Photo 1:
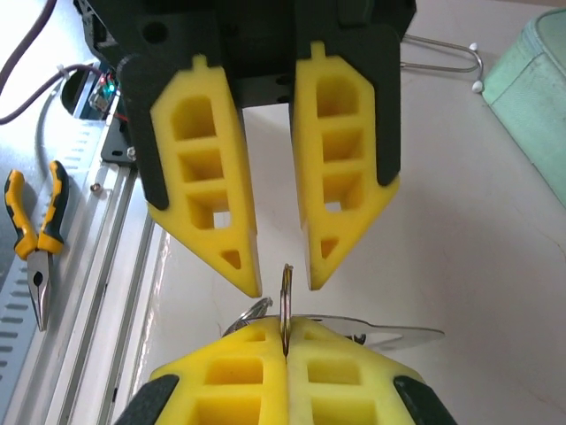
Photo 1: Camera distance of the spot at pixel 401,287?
13 inches

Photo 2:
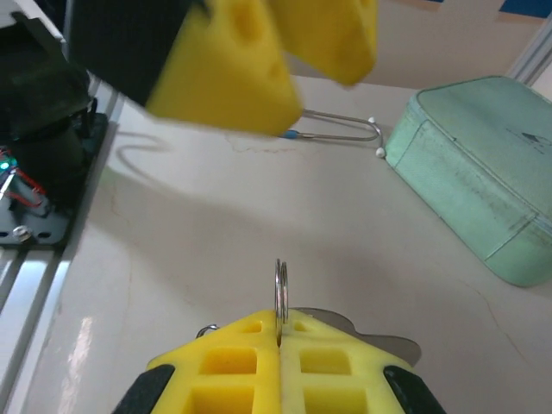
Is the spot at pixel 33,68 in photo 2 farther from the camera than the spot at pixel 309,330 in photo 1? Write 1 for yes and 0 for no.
1

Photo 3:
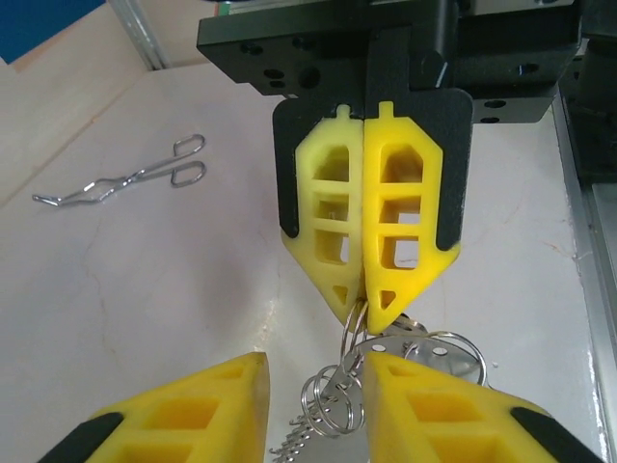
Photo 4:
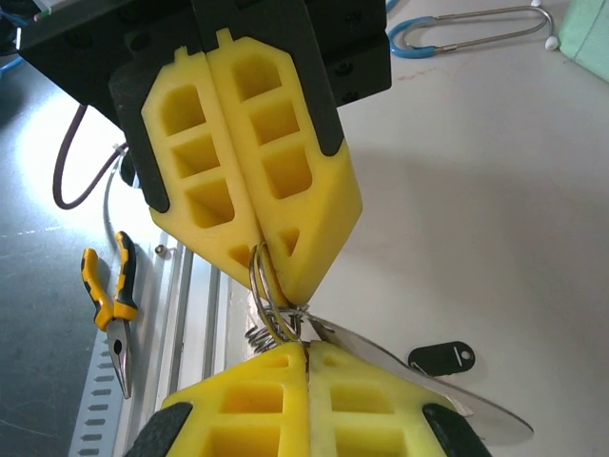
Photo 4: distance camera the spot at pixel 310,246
3 inches

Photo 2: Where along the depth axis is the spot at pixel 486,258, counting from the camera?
15 inches

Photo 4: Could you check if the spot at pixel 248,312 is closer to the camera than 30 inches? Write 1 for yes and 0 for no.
1

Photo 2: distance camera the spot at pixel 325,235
15 inches

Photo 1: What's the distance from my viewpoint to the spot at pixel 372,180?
4 inches

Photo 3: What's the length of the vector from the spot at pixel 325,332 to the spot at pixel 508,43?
9 inches

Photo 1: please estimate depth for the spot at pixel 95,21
11 inches

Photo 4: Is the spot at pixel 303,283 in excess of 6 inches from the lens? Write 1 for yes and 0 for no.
0

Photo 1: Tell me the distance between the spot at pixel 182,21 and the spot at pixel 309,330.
3 inches

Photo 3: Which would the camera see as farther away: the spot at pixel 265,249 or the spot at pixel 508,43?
the spot at pixel 265,249

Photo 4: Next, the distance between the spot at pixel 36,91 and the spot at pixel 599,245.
29 inches

